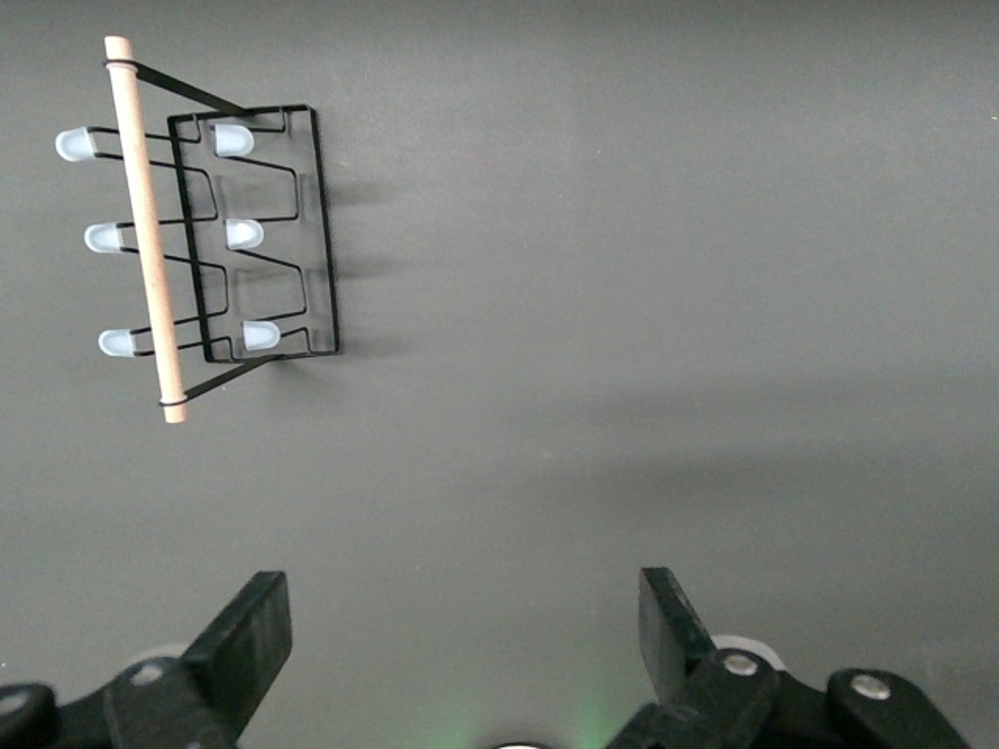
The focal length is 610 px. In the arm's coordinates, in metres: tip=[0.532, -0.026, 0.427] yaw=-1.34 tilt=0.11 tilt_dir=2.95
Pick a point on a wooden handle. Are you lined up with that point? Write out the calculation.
Wooden handle: at (119, 47)
Where the gripper would land: (514, 361)
Error right in the picture ≈ -0.235 m
Error up in the picture ≈ 0.231 m
Picture right, in the arm's axes = (cos(yaw), sin(yaw)) = (cos(-1.34), sin(-1.34)) = (0.229, -0.973)
Picture up, in the arm's axes = (-sin(yaw), cos(yaw)) = (0.973, 0.229)
Move = error right × picture right + error up × picture up = -0.235 × (0.229, -0.973) + 0.231 × (0.973, 0.229) = (0.171, 0.282) m
Goal = tip + move = (0.532, -0.026) + (0.171, 0.282) = (0.703, 0.256) m
Distance to move = √(0.171² + 0.282²) = 0.330 m
Lined up (within 0.02 m)? 0.330 ≥ 0.02, so no
